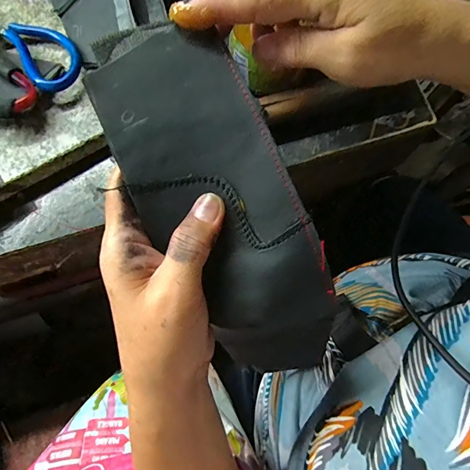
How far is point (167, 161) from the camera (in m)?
0.182
